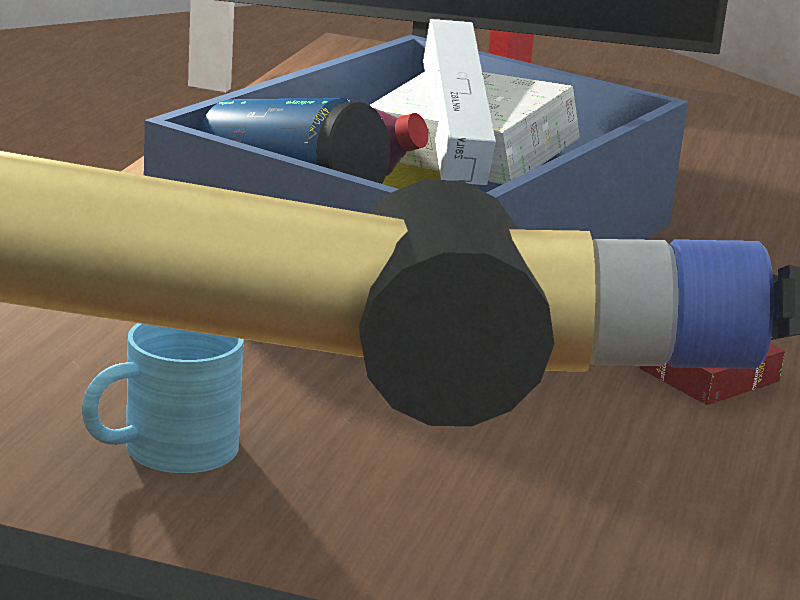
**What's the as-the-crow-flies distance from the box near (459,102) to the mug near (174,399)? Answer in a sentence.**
The actual distance between the box near (459,102) and the mug near (174,399) is close to 0.48m.

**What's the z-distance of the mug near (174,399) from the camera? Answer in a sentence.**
From where the picture was taken, the mug near (174,399) is about 1.07m away.

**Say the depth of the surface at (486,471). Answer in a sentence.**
Along the camera's viewing axis, the surface at (486,471) is 1.12m out.

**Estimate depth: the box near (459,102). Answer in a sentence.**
In this image, the depth of the box near (459,102) is roughly 1.44m.

